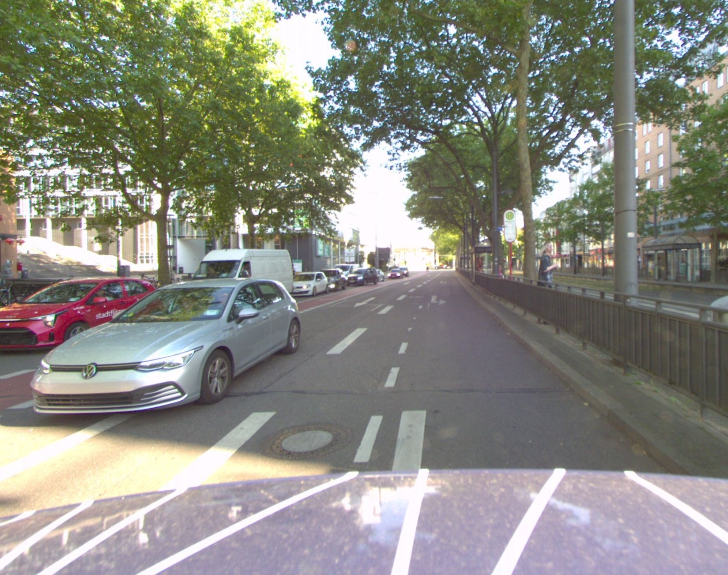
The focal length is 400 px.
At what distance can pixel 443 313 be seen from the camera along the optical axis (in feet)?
45.1

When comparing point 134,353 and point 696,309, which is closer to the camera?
point 134,353

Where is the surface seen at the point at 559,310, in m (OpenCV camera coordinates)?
(3.62, 0.44, 6.98)

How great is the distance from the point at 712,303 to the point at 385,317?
13.5m

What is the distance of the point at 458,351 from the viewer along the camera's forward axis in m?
7.65

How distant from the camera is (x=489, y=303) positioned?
1493cm

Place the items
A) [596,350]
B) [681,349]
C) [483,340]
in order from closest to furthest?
[681,349] < [596,350] < [483,340]

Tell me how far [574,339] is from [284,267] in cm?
1550

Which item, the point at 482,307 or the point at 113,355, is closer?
the point at 113,355

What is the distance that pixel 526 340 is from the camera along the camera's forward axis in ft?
25.2

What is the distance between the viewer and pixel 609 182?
3442 cm

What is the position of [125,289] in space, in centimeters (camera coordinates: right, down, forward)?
(-583, 3, 1109)

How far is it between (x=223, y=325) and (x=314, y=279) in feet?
63.7

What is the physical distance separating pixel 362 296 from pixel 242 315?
1722 centimetres

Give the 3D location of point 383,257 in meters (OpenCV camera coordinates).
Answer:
(3.72, -5.33, 69.86)

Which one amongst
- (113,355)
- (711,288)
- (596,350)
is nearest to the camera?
(113,355)

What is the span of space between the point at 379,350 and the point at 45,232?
3130 inches

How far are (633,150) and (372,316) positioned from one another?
33.4 feet

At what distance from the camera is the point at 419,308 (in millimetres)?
15815

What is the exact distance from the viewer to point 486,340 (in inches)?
338

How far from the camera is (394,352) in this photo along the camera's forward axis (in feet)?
25.9

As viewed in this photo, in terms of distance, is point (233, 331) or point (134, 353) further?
point (233, 331)

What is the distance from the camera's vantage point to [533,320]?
8914 millimetres
